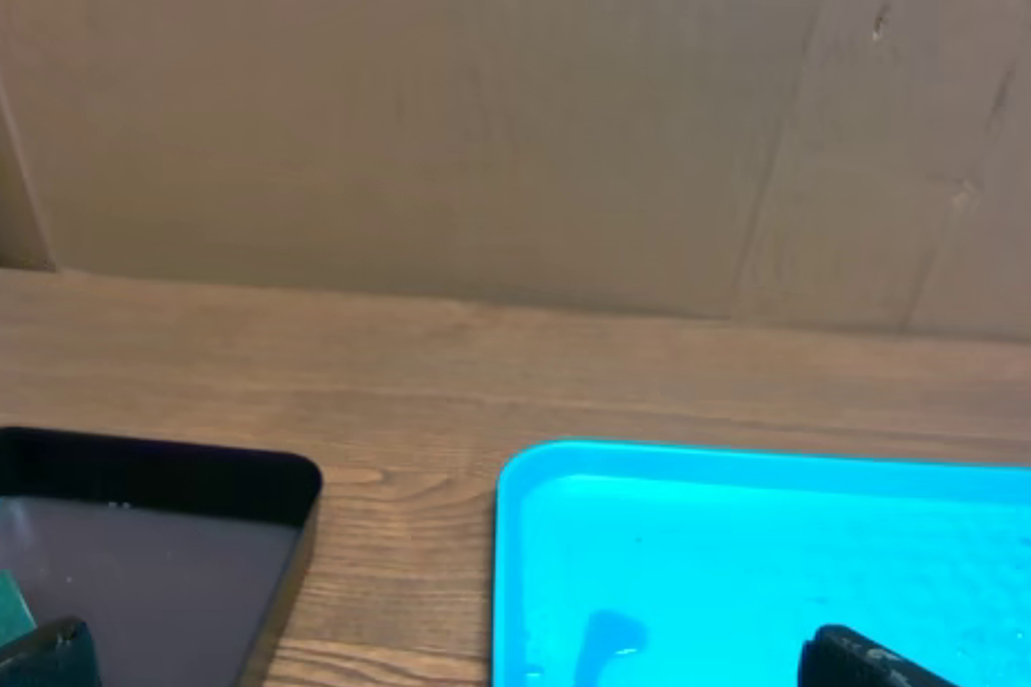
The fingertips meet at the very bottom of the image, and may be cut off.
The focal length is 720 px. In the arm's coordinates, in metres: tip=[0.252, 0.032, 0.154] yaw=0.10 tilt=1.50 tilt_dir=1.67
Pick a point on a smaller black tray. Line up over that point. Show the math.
Smaller black tray: pixel (147, 534)
Spot straight below the gripper: below the picture
Offset right in the picture ≈ -0.139 m
Offset up in the picture ≈ 0.203 m
Picture right, in the arm's axes = (cos(yaw), sin(yaw)) = (cos(0.10), sin(0.10)) = (0.995, 0.100)
Picture up, in the arm's axes = (-sin(yaw), cos(yaw)) = (-0.100, 0.995)
Move = offset right × picture right + offset up × picture up = -0.139 × (0.995, 0.100) + 0.203 × (-0.100, 0.995) = (-0.159, 0.188) m
New position = tip + move = (0.252, 0.032) + (-0.159, 0.188) = (0.093, 0.220) m
Length of the move = √((-0.159)² + 0.188²) = 0.246 m
Lined up before the move (within 0.02 m)? 0.246 ≥ 0.02, so no
